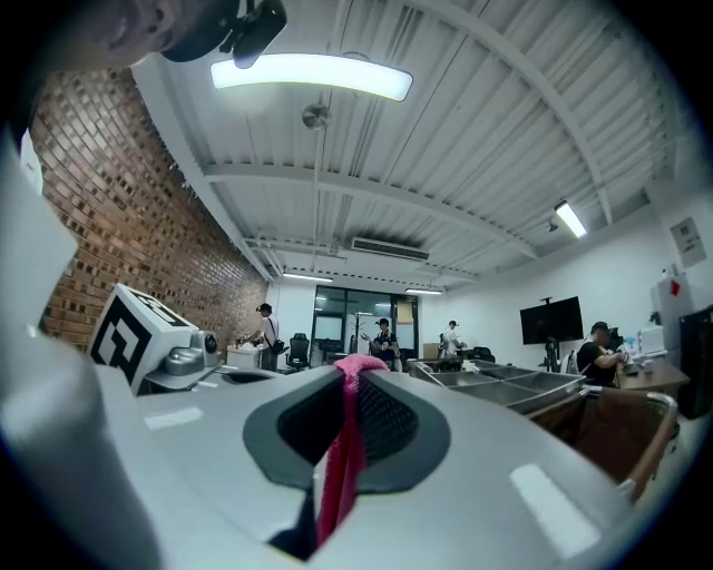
The distance between the lens and the point at (x=269, y=399) is 0.06 meters.
The point at (x=363, y=387) and the point at (x=282, y=397) sit about 0.05 meters from each other.
The estimated distance from the point at (x=269, y=399) to the point at (x=347, y=389) is 0.05 meters.
